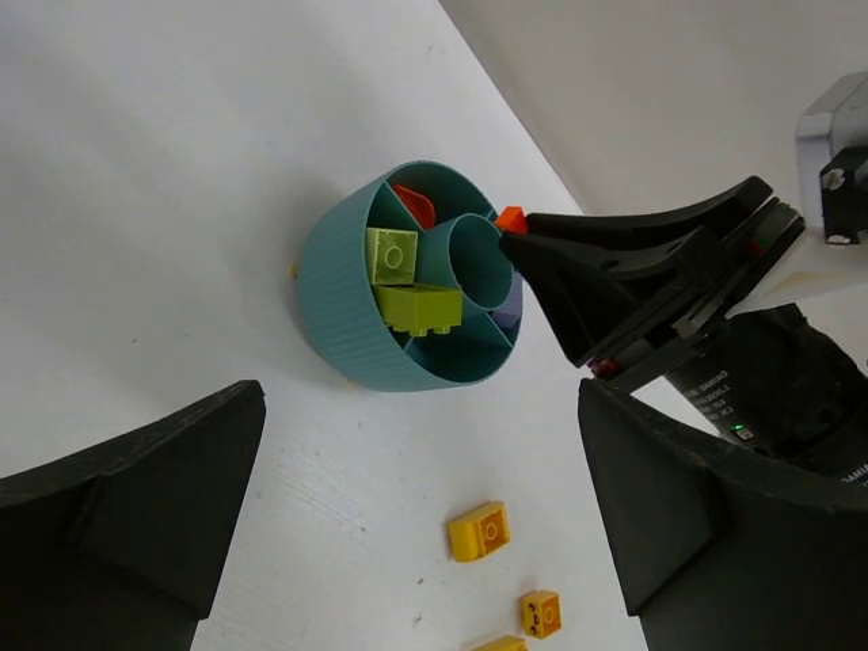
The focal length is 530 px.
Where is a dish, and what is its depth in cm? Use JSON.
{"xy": [332, 290], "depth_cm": 31.4}
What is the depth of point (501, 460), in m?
0.496
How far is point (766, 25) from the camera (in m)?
0.486
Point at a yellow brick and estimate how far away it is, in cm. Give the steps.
Position in the image: (478, 530)
Edge pixels: (469, 511), (489, 556)
Size in the image = sqrt((489 - 469)**2 + (556 - 511)**2) = 49 px
True size ~ 4.1 cm
Depth = focal length * true size / size in the image = 530 * 4.1 / 49 = 44.3 cm
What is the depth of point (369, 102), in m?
0.449
